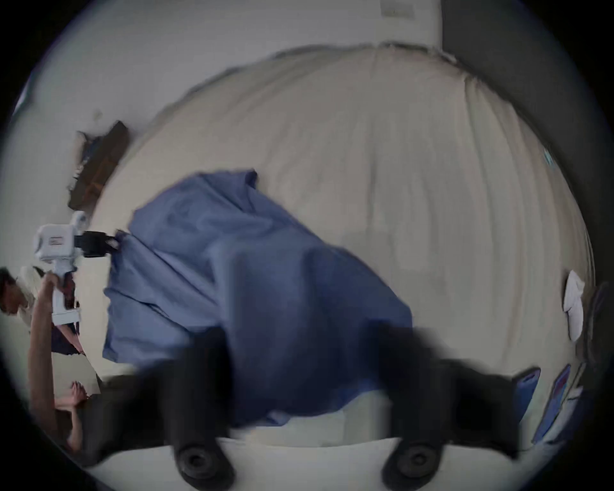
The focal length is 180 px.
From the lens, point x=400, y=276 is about 15 centimetres away.
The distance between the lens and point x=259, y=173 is 24 centimetres.
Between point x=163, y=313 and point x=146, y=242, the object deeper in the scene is point x=146, y=242.
